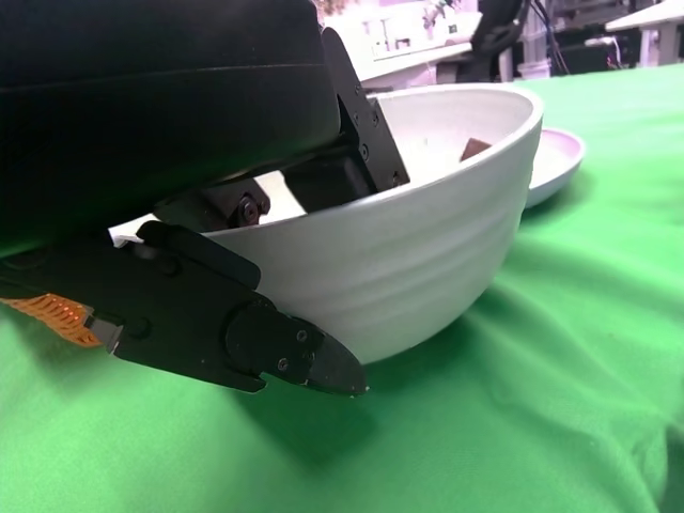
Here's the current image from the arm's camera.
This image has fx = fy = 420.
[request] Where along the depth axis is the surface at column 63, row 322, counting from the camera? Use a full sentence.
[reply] Seen from the camera, the surface at column 63, row 322 lies at a depth of 9.7 in.
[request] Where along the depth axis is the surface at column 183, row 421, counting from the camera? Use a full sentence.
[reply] Seen from the camera, the surface at column 183, row 421 lies at a depth of 7.5 in.
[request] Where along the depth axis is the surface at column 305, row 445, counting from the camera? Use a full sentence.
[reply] Seen from the camera, the surface at column 305, row 445 lies at a depth of 6.4 in.
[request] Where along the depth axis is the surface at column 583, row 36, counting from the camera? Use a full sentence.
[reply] Seen from the camera, the surface at column 583, row 36 lies at a depth of 112.2 in.
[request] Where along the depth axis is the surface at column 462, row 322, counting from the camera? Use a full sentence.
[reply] Seen from the camera, the surface at column 462, row 322 lies at a depth of 8.0 in.
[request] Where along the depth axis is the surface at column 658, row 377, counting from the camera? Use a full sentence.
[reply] Seen from the camera, the surface at column 658, row 377 lies at a depth of 5.9 in.
